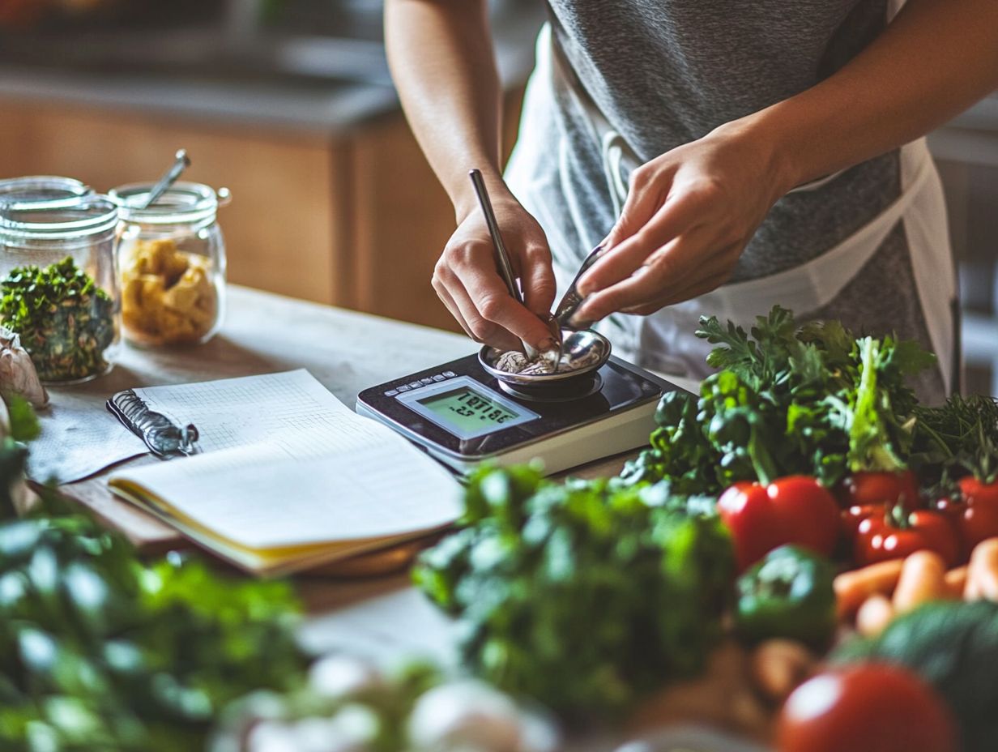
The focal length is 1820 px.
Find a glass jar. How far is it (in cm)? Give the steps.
Pixel: (172, 262)
Edge pixels: (172, 187), (172, 344)
Size in the image = 344 - 187 = 157 px
True size ≈ 12.9 cm
Distance from the camera = focal length * true size / size in the image = 1820 * 12.9 / 157 = 149.5 cm
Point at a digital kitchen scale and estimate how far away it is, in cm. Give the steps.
Pixel: (518, 415)
Edge pixels: (356, 408), (653, 415)
Size in the image = sqrt((653 - 356)^2 + (415 - 408)^2) = 297 px
True size ≈ 20.9 cm
Distance from the camera = focal length * true size / size in the image = 1820 * 20.9 / 297 = 128.1 cm
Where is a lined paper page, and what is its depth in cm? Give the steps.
Pixel: (304, 493)
Edge pixels: (110, 481), (457, 497)
Size in the image = sqrt((457 - 110)^2 + (497 - 481)^2) = 347 px
True size ≈ 22.3 cm
Distance from the camera = focal length * true size / size in the image = 1820 * 22.3 / 347 = 117.0 cm
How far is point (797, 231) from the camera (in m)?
1.516
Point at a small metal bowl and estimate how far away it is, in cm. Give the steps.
Pixel: (572, 346)
Edge pixels: (487, 373), (610, 348)
Size in the image = sqrt((610 - 487)^2 + (373 - 348)^2) = 126 px
True size ≈ 9.2 cm
Distance from the camera = focal length * true size / size in the image = 1820 * 9.2 / 126 = 132.9 cm
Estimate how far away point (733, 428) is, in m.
1.172
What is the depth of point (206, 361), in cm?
147.5
